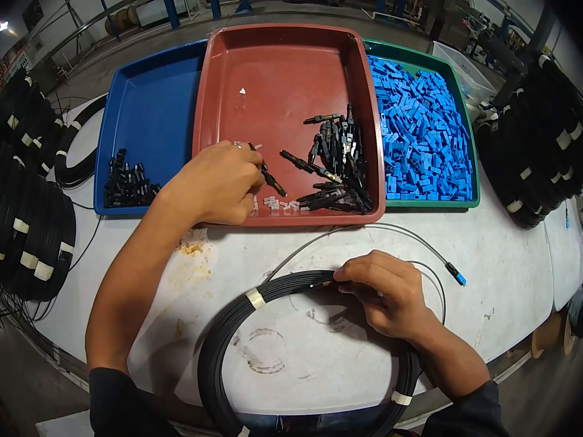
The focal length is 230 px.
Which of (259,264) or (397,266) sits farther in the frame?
(259,264)

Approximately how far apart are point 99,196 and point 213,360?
13.55 inches

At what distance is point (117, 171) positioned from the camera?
0.319 meters

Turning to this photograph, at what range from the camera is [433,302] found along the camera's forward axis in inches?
11.05

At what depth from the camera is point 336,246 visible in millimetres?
318

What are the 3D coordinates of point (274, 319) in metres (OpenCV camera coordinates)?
(-0.021, 0.134, 0.275)

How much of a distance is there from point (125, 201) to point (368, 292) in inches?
15.55

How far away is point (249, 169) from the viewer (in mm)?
243

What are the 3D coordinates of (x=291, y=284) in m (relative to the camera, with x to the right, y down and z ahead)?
(0.000, 0.078, 0.255)

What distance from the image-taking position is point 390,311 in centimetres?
19.8

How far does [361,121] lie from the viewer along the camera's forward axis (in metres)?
0.326

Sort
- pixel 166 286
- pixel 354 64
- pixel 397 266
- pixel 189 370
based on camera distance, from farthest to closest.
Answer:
pixel 354 64 → pixel 166 286 → pixel 189 370 → pixel 397 266

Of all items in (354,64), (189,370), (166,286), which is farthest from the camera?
(354,64)

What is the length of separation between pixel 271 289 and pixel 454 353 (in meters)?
0.254

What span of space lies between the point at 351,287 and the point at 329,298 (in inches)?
2.64

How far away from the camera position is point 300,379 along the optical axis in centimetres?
24.1

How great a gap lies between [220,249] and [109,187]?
25.5 centimetres

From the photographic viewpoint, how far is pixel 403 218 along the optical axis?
33.4 centimetres

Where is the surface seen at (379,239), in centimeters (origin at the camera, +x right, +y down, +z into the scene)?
(13.5, 3.1, 32.2)

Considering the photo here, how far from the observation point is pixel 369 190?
314 mm

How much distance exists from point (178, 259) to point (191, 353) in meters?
0.141

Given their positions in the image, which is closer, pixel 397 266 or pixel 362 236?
pixel 397 266
